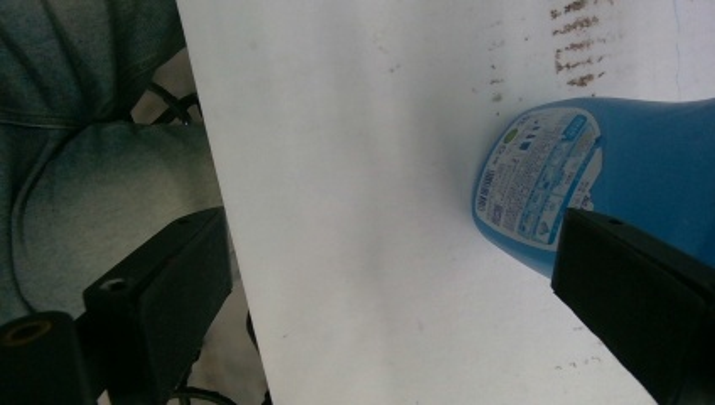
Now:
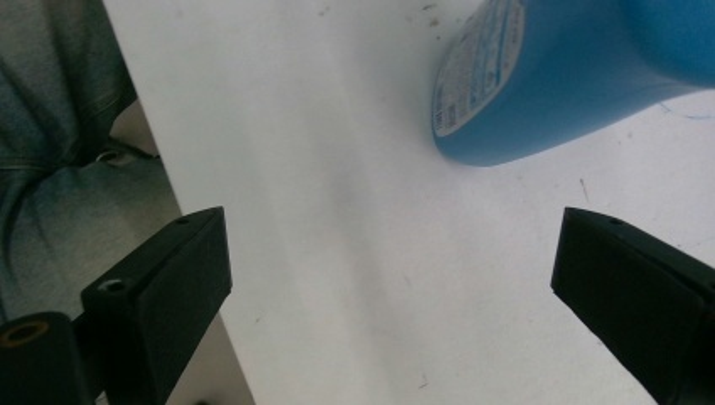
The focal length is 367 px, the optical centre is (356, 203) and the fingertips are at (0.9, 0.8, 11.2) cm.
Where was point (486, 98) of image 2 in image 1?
[536, 243]
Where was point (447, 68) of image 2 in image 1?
[501, 160]
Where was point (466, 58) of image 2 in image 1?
[523, 175]
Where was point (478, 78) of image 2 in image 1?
[532, 213]
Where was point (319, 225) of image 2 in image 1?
[349, 267]
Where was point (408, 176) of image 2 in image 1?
[441, 238]
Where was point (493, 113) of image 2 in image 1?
[539, 257]
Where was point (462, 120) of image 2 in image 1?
[507, 232]
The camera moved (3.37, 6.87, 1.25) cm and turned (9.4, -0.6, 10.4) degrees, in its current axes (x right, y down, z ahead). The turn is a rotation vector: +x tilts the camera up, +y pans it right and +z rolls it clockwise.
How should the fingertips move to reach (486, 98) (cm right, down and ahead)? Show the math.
Same point in image 1: (536, 243)
Lens distortion: small
Corrected for the turn = (536, 243) rotated by (-9.4, 0.6, -10.4) degrees = (555, 271)
Parallax in y = 271 - 98 = 173 px
Pixels from centre = 271 - 203 = 68 px
Depth = (focal length · move down - pixels from centre · move ahead) / parallax = (367 · 6.87 - 68 · 1.25) / 173 = (2521.29 - 85) / 173 = 2436.29 / 173 = 14.1 cm
Right of the camera = (x - centre x) · depth / focal length = (486 - 356) · 14.1 / 367 = 5.0 cm
Down from the camera = (y - centre y) · depth / focal length = (98 - 203) · 14.1 / 367 = -4.0 cm
From the fingertips = (right, down, depth) - fingertips = (5.0, -4.0, 14.1) - (0.9, 0.8, 11.2) = (4.1, -4.8, 2.9) cm
Between the fingers? no
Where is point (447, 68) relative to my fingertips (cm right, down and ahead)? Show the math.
Same point in image 1: (501, 160)
Lens distortion: small
Corrected for the turn = (501, 160) rotated by (-9.4, 0.6, -10.4) degrees = (499, 194)
Parallax in y = 194 - 68 = 126 px
Pixels from centre = 194 - 203 = -9 px
Depth = (focal length · move down - pixels from centre · move ahead) / parallax = (367 · 6.87 - (-9) · 1.25) / 126 = (2521.29 - (-11.25)) / 126 = 2532.54 / 126 = 20.1 cm
Right of the camera = (x - centre x) · depth / focal length = (447 - 356) · 20.1 / 367 = 5.0 cm
Down from the camera = (y - centre y) · depth / focal length = (68 - 203) · 20.1 / 367 = -7.4 cm
From the fingertips = (right, down, depth) - fingertips = (5.0, -7.4, 20.1) - (0.9, 0.8, 11.2) = (4.1, -8.2, 8.9) cm
Between the fingers? no
